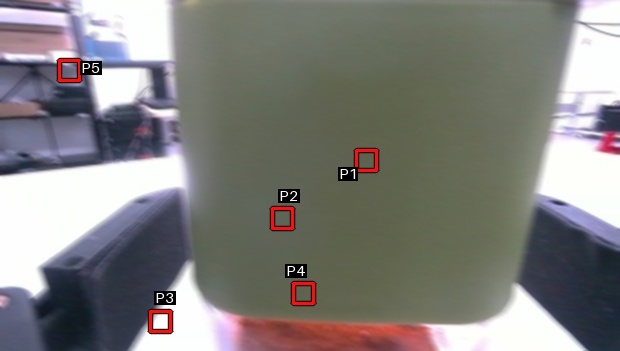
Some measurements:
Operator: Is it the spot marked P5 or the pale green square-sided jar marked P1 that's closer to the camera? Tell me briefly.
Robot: The pale green square-sided jar marked P1, by the look of it.
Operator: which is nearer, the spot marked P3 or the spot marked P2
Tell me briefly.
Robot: The spot marked P2.
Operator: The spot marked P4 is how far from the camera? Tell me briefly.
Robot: Roughly 4.2 centimeters from the viewpoint.
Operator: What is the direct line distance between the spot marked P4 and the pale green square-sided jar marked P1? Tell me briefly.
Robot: Estimated: 2.0 centimeters.
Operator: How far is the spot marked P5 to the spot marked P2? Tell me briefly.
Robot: Somewhere around 319.4 centimeters.
